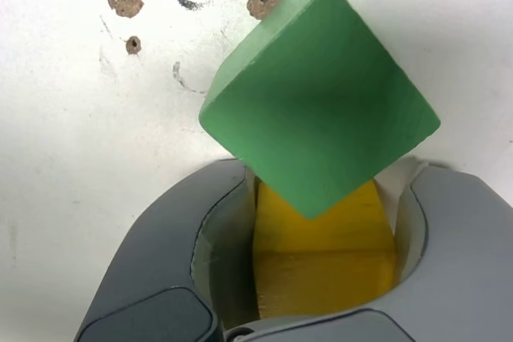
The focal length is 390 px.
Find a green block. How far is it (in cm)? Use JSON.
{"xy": [309, 100], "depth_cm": 8.3}
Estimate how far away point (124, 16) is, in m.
0.112
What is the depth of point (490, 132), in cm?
12.8
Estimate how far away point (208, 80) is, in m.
0.122
